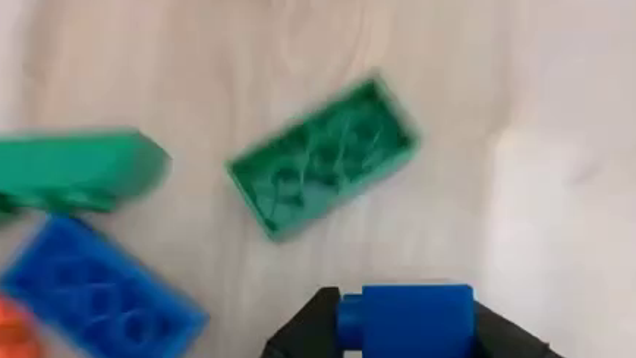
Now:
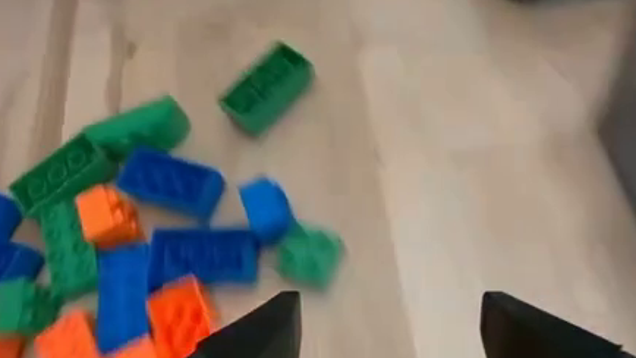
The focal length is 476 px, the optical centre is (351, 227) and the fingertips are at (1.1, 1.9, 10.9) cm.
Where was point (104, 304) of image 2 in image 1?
out of view
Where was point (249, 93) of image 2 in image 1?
[289, 159]
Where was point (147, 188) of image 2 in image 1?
[58, 316]
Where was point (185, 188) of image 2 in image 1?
[129, 329]
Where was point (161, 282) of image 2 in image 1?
out of view
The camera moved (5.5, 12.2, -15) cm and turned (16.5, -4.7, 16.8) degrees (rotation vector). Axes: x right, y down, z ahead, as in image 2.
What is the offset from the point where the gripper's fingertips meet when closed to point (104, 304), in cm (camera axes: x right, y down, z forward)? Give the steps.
In image 1: out of view, so can't triangulate
Depth by eye ≈ 27.8 cm
Right of the camera ≈ -14.6 cm
Down from the camera ≈ 4.5 cm
From the fingertips = (right, down, depth) - fingertips = (-14.6, 4.5, 27.8) - (1.1, 1.9, 10.9) = (-15.7, 2.6, 16.9) cm
Between the fingers? no
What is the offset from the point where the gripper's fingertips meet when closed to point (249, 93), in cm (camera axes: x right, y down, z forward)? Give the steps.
In image 1: (289, 159)
Lens distortion: small
Corrected for the turn = (289, 159) rotated by (-16.5, 4.7, -16.8) degrees = (331, 310)
Disparity in y = 310 - 93 = 217 px
Pixels from centre = 310 - 227 = 83 px
Depth = (focal length · move down - pixels from centre · move ahead) / disparity = (476 · 12.2 - 83 · (-15)) / 217 = (5807.2 - (-1245)) / 217 = 7052.2 / 217 = 32.5 cm
Right of the camera = (x - centre x) · depth / focal length = (249 - 351) · 32.5 / 476 = -7.0 cm
Down from the camera = (y - centre y) · depth / focal length = (93 - 227) · 32.5 / 476 = -9.1 cm
From the fingertips = (right, down, depth) - fingertips = (-7.0, -9.1, 32.5) - (1.1, 1.9, 10.9) = (-8.1, -11.0, 21.6) cm
Between the fingers? no
